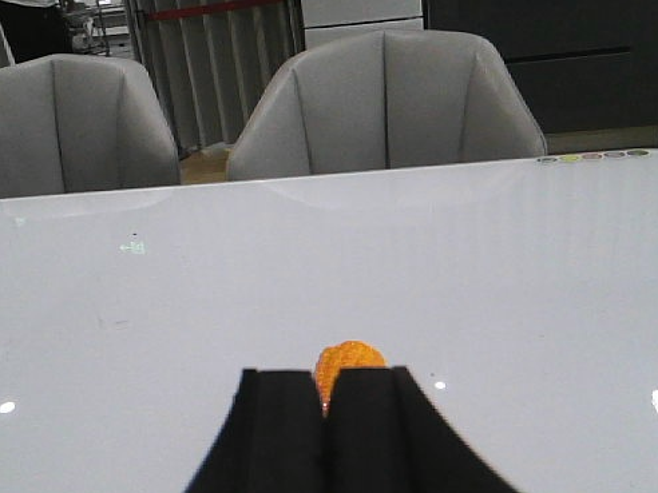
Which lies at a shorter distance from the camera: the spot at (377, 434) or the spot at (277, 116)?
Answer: the spot at (377, 434)
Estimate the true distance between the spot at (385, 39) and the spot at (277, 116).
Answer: 22.0 cm
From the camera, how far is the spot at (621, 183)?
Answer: 77.5 cm
